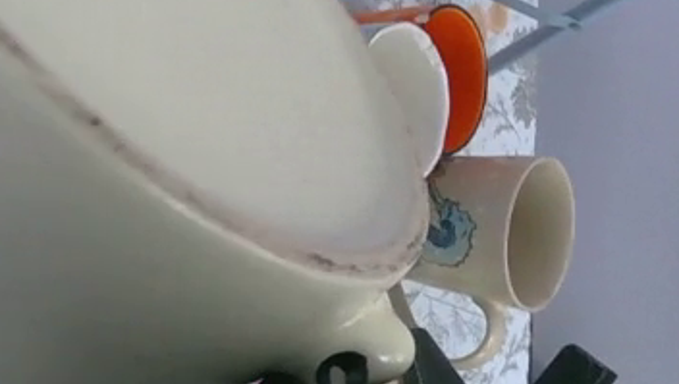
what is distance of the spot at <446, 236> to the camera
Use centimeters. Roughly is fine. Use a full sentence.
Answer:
The depth of the spot at <446, 236> is 48 centimeters.
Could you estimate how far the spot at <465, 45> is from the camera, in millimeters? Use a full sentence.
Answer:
In camera coordinates, the spot at <465, 45> has a depth of 513 millimeters.
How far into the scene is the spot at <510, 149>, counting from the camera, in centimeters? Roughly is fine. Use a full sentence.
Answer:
Relative to the camera, the spot at <510, 149> sits at a depth of 73 centimeters.
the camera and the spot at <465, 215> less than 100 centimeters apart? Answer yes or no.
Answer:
yes
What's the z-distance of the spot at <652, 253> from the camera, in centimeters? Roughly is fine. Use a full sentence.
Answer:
The estimated depth of the spot at <652, 253> from the camera is 78 centimeters.
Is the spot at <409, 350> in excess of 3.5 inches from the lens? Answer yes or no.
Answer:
yes
